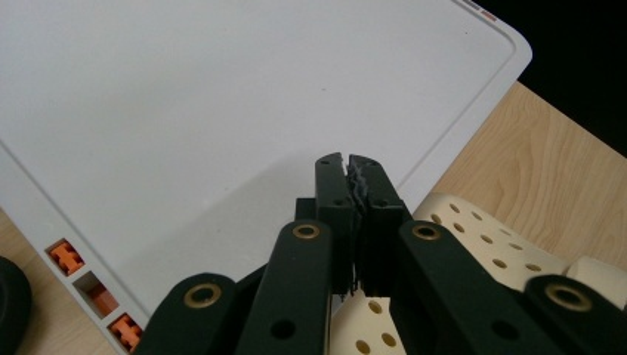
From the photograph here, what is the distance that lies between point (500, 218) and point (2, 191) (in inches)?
14.99

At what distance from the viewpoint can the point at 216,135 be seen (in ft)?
0.38

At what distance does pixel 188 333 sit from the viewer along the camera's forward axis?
4.8cm

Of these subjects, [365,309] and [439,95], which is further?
[365,309]

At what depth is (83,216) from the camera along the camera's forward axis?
9.1cm

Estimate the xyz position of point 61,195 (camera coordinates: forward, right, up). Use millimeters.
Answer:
(92, -73, -5)

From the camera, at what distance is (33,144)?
0.10 meters

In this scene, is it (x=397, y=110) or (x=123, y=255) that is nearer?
(x=123, y=255)

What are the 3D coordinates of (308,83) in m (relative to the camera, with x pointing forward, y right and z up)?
(0.137, -0.002, 0.040)

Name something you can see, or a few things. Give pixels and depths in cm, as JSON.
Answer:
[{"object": "white lid", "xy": [222, 104], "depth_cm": 12.2}]

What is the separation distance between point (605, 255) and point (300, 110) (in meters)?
0.40

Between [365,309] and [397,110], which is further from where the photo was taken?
[365,309]

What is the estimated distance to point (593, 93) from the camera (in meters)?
0.49

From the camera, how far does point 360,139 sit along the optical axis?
127 millimetres

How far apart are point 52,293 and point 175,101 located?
0.20 metres

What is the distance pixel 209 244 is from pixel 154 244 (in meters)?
0.01

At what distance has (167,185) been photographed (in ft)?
0.33

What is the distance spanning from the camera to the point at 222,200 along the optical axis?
103mm
